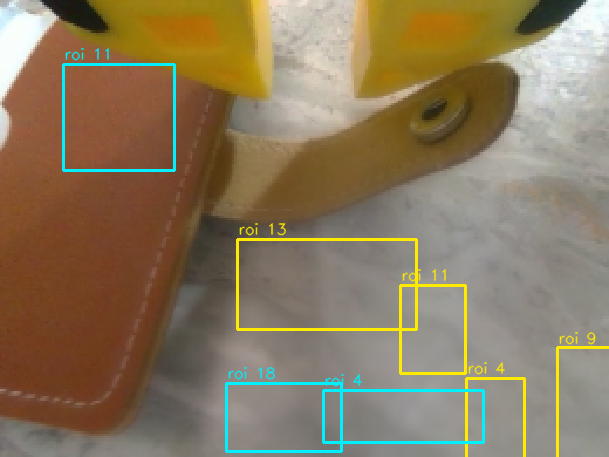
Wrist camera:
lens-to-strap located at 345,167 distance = 9 cm
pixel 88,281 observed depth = 8 cm
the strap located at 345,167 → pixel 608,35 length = 7 cm
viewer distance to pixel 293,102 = 11 cm
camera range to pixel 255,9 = 7 cm
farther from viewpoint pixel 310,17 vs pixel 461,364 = pixel 310,17
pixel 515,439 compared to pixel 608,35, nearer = pixel 515,439
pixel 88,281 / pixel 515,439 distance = 8 cm
